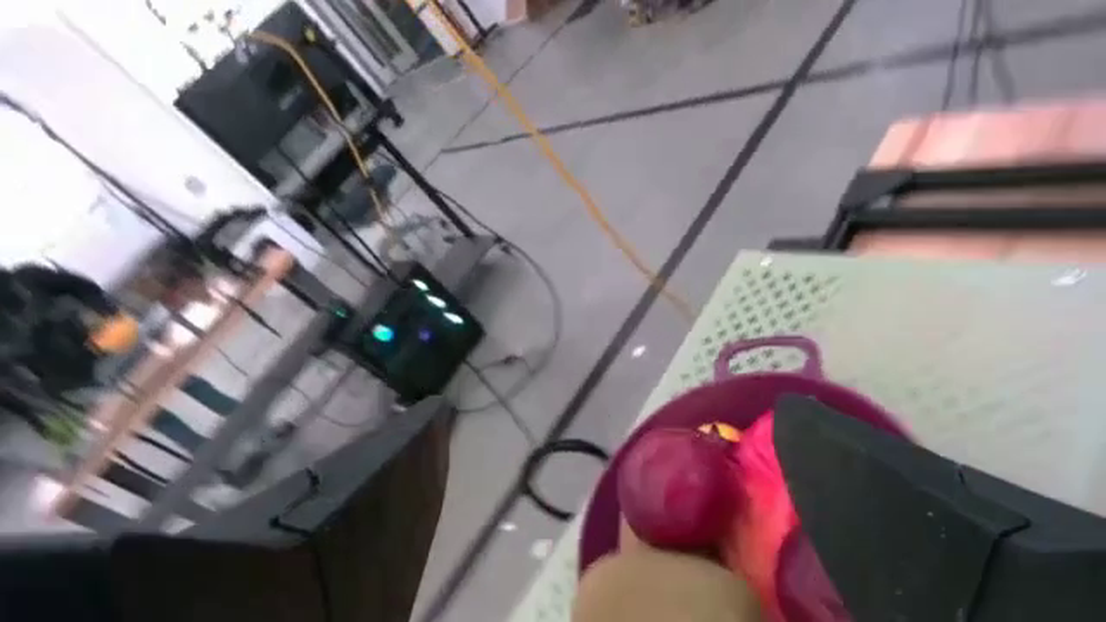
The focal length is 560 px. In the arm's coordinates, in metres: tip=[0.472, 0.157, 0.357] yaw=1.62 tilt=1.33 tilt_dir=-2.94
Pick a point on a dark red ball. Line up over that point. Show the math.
Dark red ball: pixel (676, 488)
Spot straight below the gripper: below the image
Error right in the image ≈ -0.021 m
Error up in the image ≈ 0.053 m
Image right, in the arm's axes = (cos(yaw), sin(yaw)) = (cos(1.62), sin(1.62)) = (-0.049, 0.999)
Image up, in the arm's axes = (-sin(yaw), cos(yaw)) = (-0.999, -0.049)
Move = error right × image right + error up × image up = -0.021 × (-0.049, 0.999) + 0.053 × (-0.999, -0.049) = (-0.052, -0.024) m
Target = tip + move = (0.472, 0.157) + (-0.052, -0.024) = (0.420, 0.133) m
Distance to move = √((-0.052)² + (-0.024)²) = 0.057 m
Lined up before the move (within 0.02 m)? 0.057 ≥ 0.02, so no
